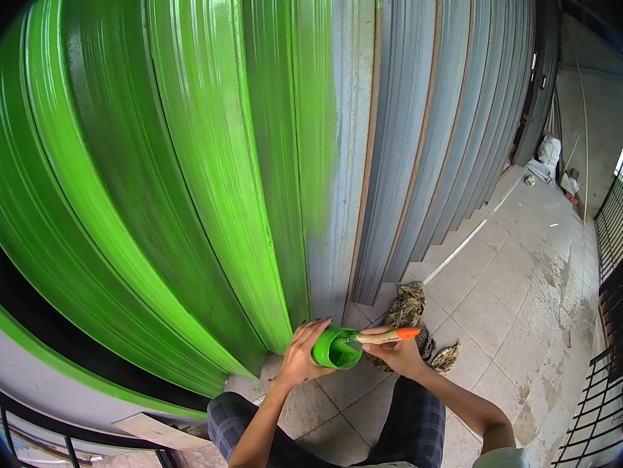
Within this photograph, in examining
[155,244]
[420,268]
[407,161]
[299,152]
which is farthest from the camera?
[420,268]

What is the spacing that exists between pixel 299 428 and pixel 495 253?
1.25 metres

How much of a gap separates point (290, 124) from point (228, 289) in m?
0.31

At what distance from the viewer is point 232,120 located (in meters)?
0.21

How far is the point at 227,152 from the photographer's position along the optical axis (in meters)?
0.24

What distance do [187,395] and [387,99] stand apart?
0.93m

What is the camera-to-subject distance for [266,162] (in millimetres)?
264

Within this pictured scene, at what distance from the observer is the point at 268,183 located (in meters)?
0.28

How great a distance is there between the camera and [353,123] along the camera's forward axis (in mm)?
309

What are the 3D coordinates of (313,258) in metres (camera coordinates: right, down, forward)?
(0.004, 0.051, 0.504)

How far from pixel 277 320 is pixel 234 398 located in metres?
0.20

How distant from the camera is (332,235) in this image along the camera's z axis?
1.509ft

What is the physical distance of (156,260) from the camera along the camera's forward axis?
0.24m

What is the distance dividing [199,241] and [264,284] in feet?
0.46

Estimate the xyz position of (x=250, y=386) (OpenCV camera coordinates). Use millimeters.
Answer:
(-200, 491, 649)

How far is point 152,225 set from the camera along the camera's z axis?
9.00 inches

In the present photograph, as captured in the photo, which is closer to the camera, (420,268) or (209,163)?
(209,163)

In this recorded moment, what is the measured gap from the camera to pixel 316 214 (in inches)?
16.63

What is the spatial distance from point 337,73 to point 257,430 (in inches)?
22.41

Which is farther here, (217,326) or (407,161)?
(407,161)

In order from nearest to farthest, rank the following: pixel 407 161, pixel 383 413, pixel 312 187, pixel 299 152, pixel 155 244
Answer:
pixel 155 244
pixel 299 152
pixel 312 187
pixel 407 161
pixel 383 413

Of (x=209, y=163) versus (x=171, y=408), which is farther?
(x=171, y=408)

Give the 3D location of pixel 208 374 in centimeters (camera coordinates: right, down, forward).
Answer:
(-28.8, 38.3, 53.5)
